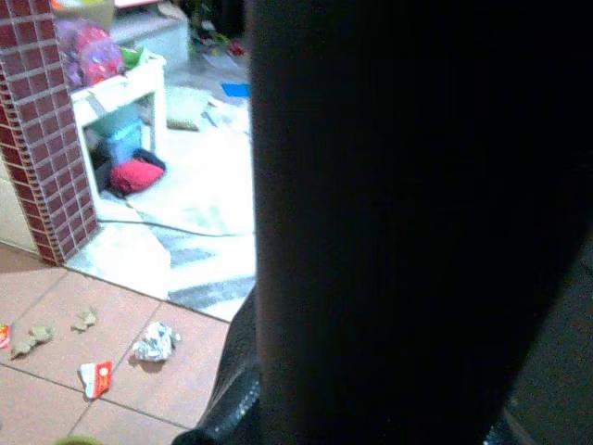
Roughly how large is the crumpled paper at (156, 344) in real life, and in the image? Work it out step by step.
Physical size ≈ 9.5 cm
Opposite edges: (141, 333), (171, 356)
Size in the image = √((171 - 141)² + (356 - 333)²) = 38 px
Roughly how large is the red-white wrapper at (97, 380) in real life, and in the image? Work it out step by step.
Physical size ≈ 7.8 cm
Opposite edges: (95, 363), (99, 397)
Size in the image = √((99 - 95)² + (397 - 363)²) = 34 px
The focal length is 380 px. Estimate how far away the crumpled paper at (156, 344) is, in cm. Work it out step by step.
Depth = focal length × physical size / size in the image = 380 × 9.5 / 38 = 95.0 cm
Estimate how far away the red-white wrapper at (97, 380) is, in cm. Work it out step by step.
Depth = focal length × physical size / size in the image = 380 × 7.8 / 34 = 87.2 cm
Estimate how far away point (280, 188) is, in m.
0.055
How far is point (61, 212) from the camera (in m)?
1.014
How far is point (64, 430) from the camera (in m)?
0.768
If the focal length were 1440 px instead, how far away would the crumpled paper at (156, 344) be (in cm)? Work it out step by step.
Depth = focal length × physical size / size in the image = 1440 × 9.5 / 38 = 360.0 cm
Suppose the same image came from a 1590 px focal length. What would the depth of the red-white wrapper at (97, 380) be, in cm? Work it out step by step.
Depth = focal length × physical size / size in the image = 1590 × 7.8 / 34 = 364.8 cm
